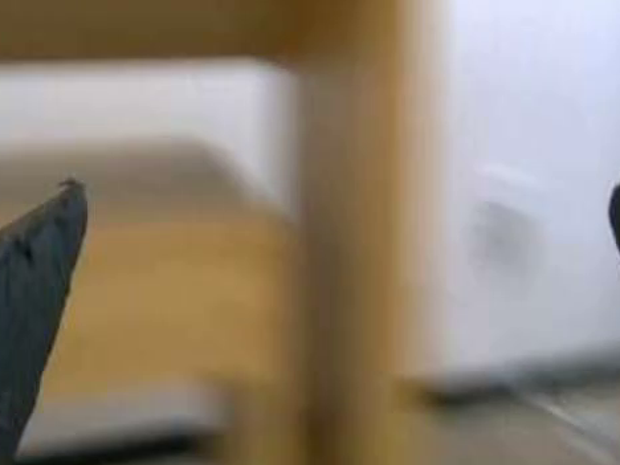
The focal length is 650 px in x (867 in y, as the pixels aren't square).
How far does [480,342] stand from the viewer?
1.299 metres

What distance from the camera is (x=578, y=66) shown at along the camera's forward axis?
49.67 inches

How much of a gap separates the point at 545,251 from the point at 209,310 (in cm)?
98.0

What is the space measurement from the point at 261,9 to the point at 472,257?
789mm

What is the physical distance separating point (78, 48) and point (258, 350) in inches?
10.53

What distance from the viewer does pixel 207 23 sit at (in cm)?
59.1

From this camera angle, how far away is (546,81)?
1.253 metres

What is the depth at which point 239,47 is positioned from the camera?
1.994ft

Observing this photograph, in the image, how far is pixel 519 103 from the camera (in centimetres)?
124.9

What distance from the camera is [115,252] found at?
468mm

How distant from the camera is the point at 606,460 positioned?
1.288 meters

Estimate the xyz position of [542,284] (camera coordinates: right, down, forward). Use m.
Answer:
(0.468, 0.078, 1.311)

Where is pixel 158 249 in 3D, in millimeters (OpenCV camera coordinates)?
(-112, 10, 476)

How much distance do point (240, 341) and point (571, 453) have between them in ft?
3.366

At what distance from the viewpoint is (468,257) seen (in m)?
1.270

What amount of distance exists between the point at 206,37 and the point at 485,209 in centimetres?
80.6

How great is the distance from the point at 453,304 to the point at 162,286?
35.08 inches

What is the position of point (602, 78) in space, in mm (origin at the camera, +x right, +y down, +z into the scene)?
(576, -228, 1275)
